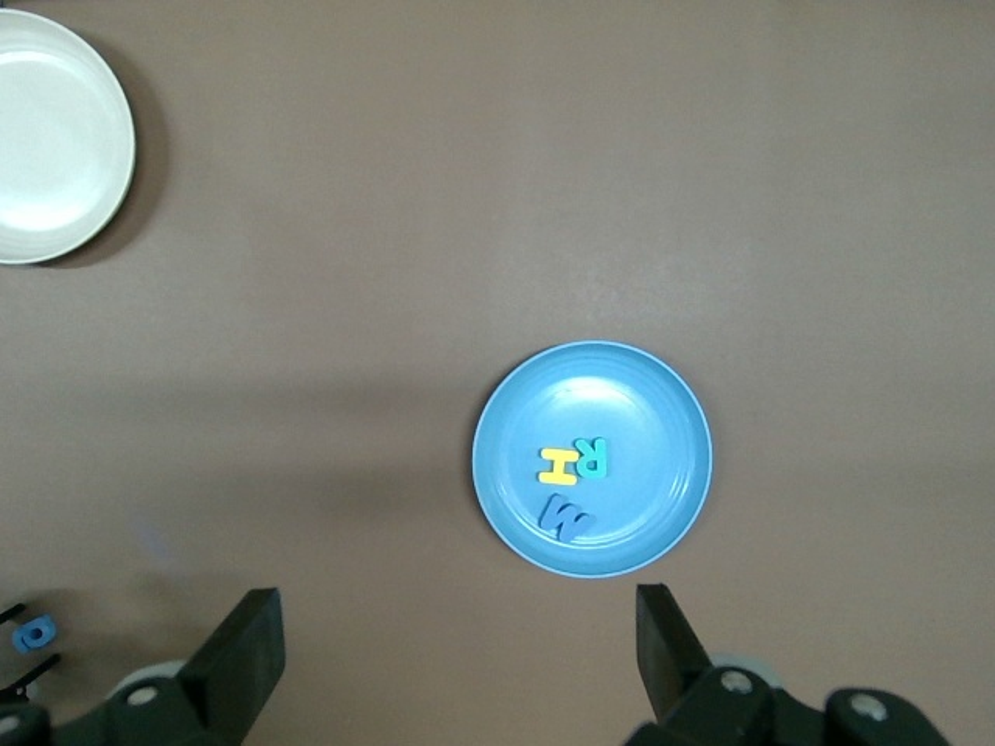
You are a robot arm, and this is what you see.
**Question:** How far away does the cream plate at column 67, row 131 sit from the point where this was shot, in cm? Digits only.
**Answer:** 49.4

**Question:** Checking: how far is the blue plate at column 593, row 442 from my camera right now, in cm? Digits only.
**Answer:** 51.0

**Question:** The blue plate at column 593, row 442 width, in cm? Digits only.
**Answer:** 19.7

